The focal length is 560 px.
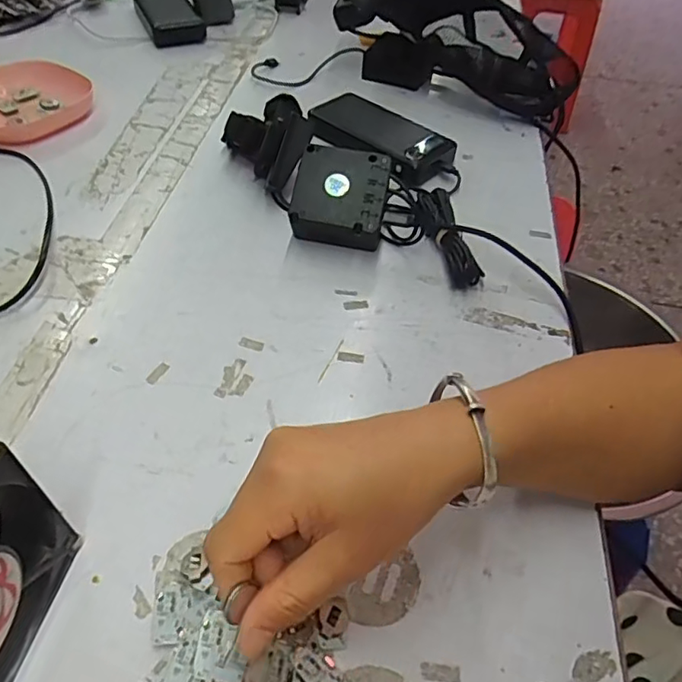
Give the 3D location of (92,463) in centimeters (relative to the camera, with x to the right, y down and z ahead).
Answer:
(-15.8, 7.8, 35.3)

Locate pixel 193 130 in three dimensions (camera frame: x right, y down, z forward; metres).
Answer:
(-0.167, -0.238, 0.621)

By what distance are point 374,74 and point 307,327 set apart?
17.88 inches

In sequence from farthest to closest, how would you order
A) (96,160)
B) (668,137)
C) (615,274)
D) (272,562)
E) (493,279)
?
(668,137) → (615,274) → (96,160) → (493,279) → (272,562)

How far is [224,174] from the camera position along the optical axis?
1.856ft

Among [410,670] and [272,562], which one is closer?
[272,562]

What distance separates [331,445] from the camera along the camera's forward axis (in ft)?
0.825

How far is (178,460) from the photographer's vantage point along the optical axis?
35.7 cm

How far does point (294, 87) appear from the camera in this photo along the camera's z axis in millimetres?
703

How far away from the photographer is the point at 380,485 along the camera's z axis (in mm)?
246

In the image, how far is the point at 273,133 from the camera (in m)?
0.505

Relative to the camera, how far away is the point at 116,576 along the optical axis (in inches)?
12.23

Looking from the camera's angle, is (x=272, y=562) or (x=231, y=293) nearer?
(x=272, y=562)

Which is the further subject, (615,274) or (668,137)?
(668,137)

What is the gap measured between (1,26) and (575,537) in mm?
941

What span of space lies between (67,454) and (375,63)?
606mm

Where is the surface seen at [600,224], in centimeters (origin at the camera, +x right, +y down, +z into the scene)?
(81.5, -36.8, 175.9)

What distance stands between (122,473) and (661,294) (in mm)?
1622

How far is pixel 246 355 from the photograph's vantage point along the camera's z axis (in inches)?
16.34

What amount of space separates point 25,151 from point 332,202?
1.140ft

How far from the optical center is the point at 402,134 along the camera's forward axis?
0.590 metres

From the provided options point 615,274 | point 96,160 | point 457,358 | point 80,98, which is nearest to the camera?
point 457,358

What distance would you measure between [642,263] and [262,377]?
5.260 ft
